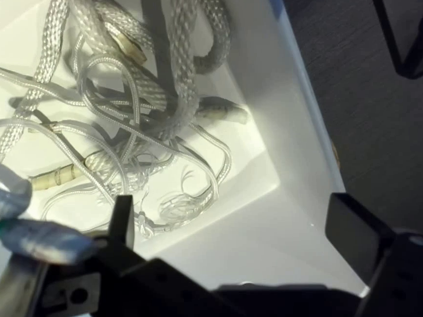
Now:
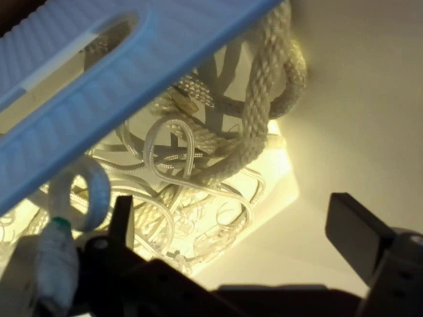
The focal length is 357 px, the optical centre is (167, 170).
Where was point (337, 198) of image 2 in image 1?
on the gripper
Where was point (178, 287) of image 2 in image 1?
on the gripper
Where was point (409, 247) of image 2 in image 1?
on the gripper
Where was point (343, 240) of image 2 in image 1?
on the gripper
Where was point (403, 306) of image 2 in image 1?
on the gripper
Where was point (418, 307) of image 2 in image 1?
on the gripper
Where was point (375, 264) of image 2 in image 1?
on the gripper
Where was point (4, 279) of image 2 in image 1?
on the gripper
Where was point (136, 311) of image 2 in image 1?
on the gripper
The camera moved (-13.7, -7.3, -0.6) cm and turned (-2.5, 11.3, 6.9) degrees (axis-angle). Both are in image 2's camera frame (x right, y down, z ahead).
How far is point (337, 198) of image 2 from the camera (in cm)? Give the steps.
In image 1: it moves with the camera, so can't triangulate
Depth ≈ 15.3 cm
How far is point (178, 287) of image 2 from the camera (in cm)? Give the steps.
In image 1: it moves with the camera, so can't triangulate
Depth ≈ 8.8 cm
